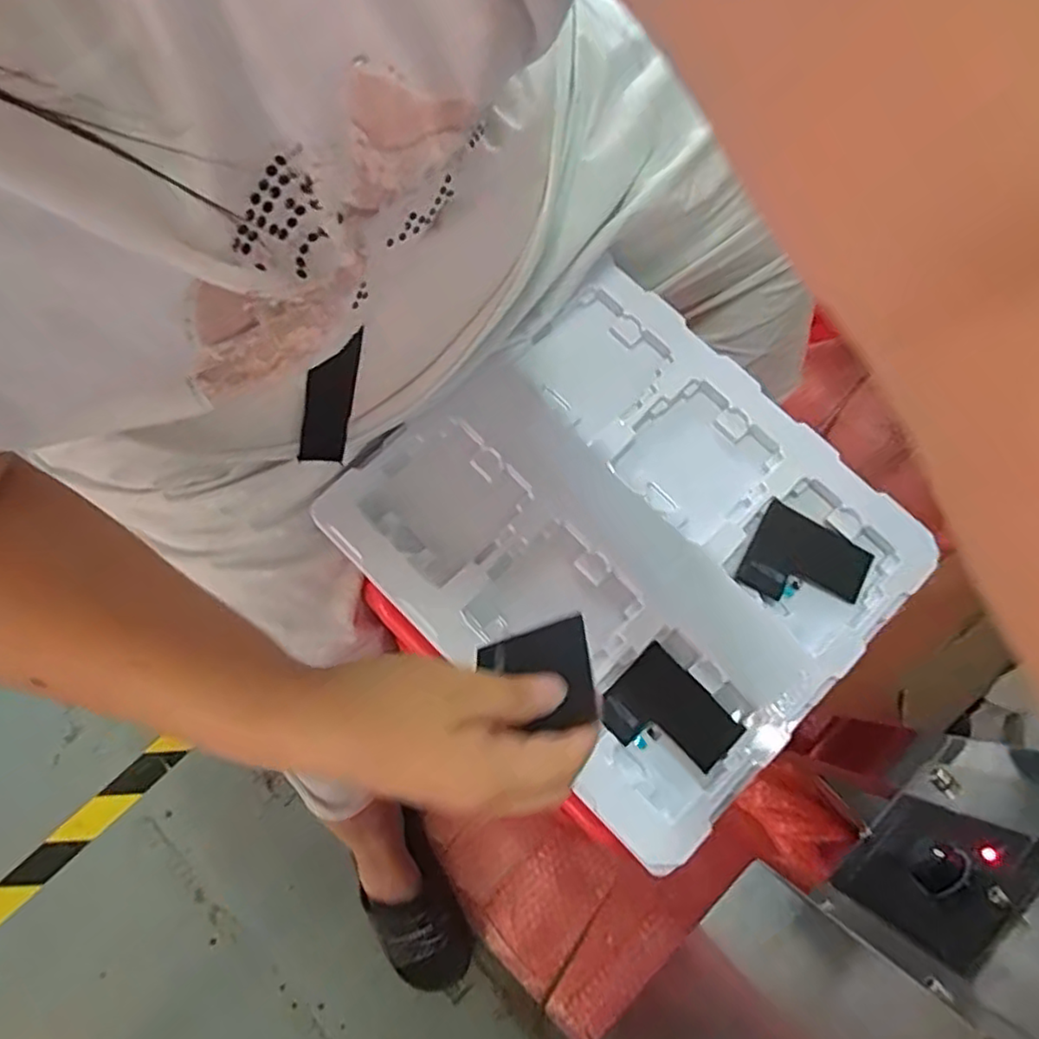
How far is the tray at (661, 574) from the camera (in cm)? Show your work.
Endpoints: (432, 405), (780, 754)
Real size ≈ 32.7 cm
Size in the image = √((780 − 432)² + (754 − 405)²) = 493 px
Focal length ≈ 660 px
Distance = focal length × real size ÷ size in the image = 660 × 32.7 ÷ 493 = 43.8 cm
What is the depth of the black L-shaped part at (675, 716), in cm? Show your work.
Endpoints: (621, 675), (715, 765)
Real size ≈ 8.2 cm
Size in the image = √((715 − 621)² + (765 − 675)²) = 130 px
Distance = focal length × real size ÷ size in the image = 660 × 8.2 ÷ 130 = 41.6 cm
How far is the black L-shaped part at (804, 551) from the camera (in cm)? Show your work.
Endpoints: (751, 538), (860, 594)
Real size ≈ 8.1 cm
Size in the image = √((860 − 751)² + (594 − 538)²) = 123 px
Distance = focal length × real size ÷ size in the image = 660 × 8.1 ÷ 123 = 43.5 cm
